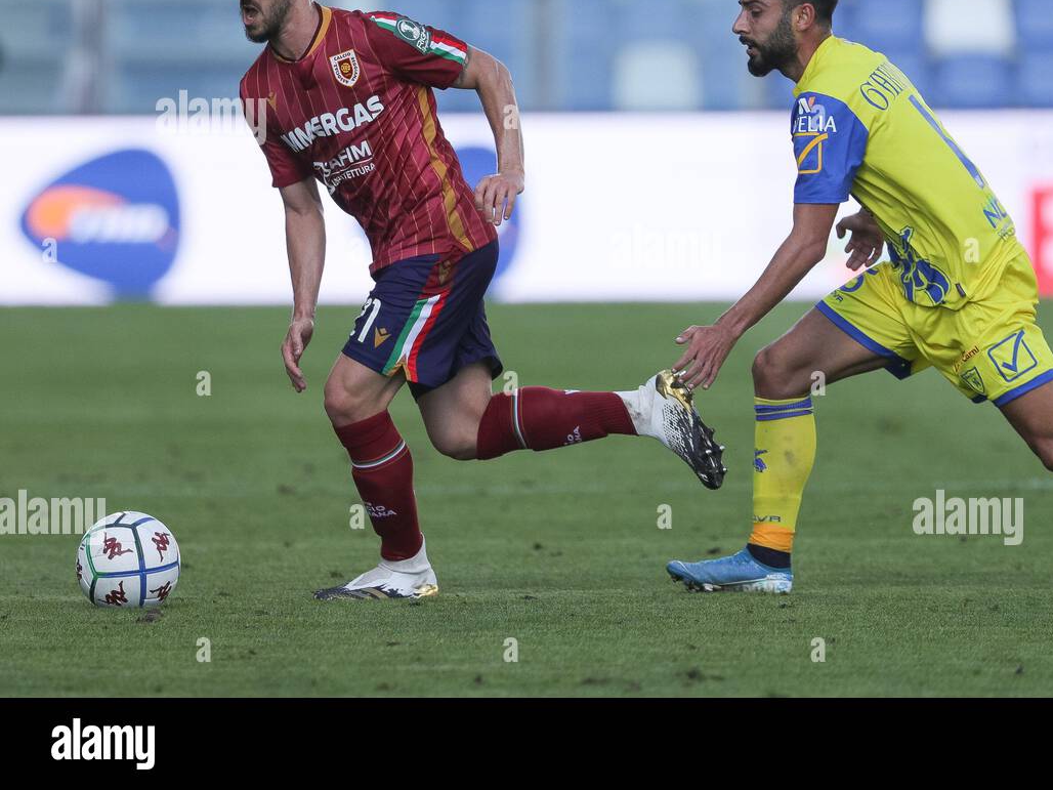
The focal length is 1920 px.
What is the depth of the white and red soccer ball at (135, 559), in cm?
563.7
